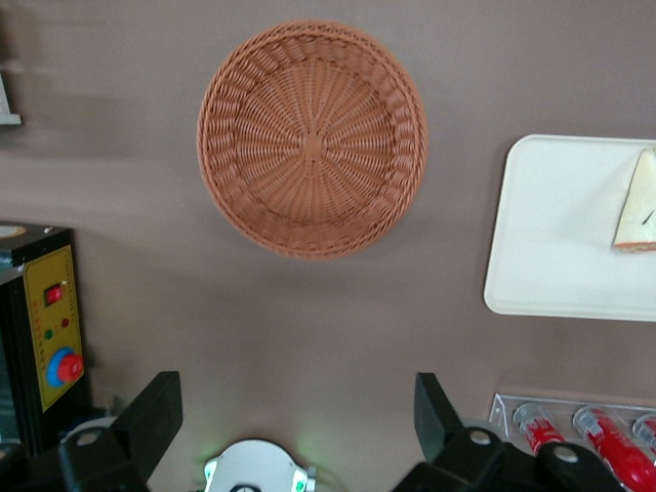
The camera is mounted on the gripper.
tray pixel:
(558, 230)
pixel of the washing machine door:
Not in this picture.
